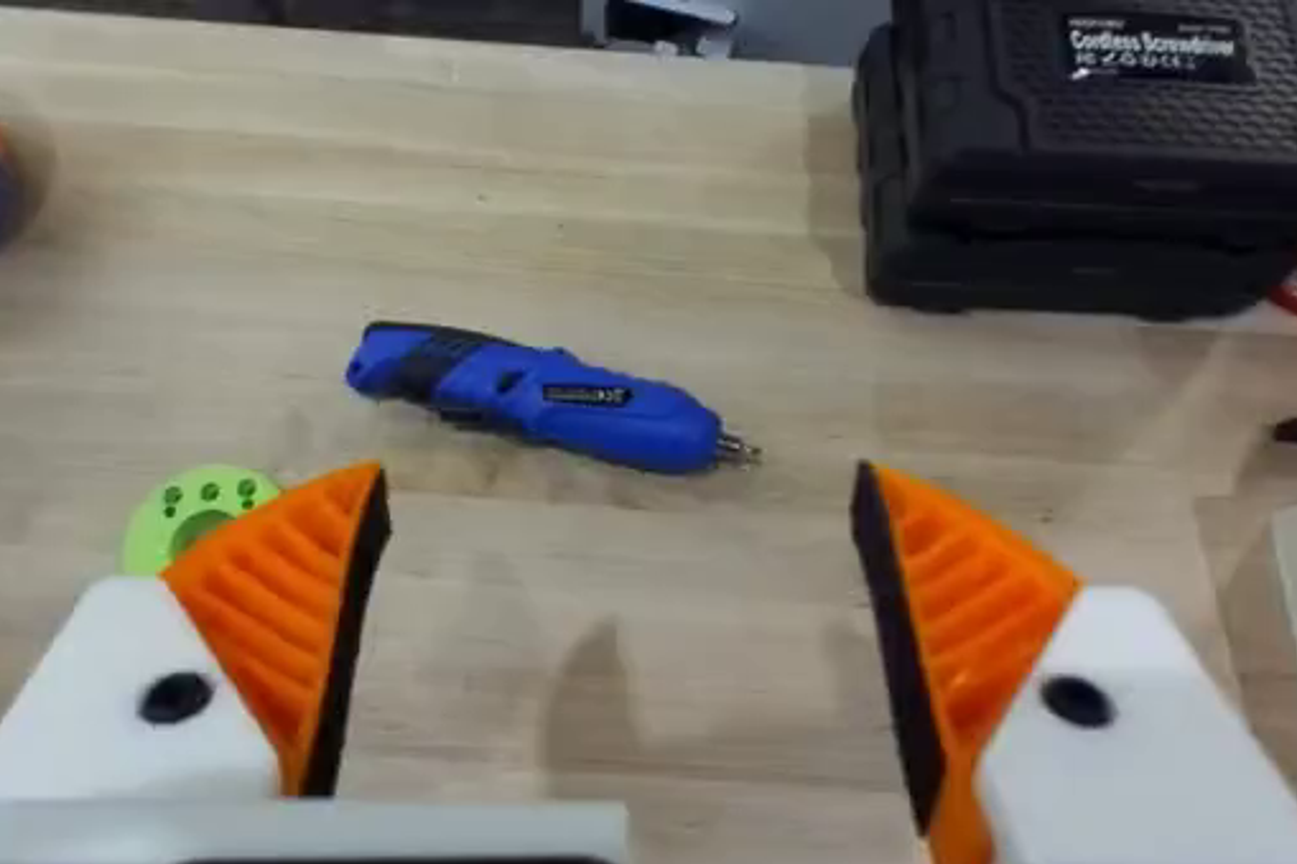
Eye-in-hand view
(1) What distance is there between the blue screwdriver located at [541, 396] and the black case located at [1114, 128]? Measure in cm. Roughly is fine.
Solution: A straight line from the blue screwdriver located at [541, 396] to the black case located at [1114, 128] would be 31 cm long.
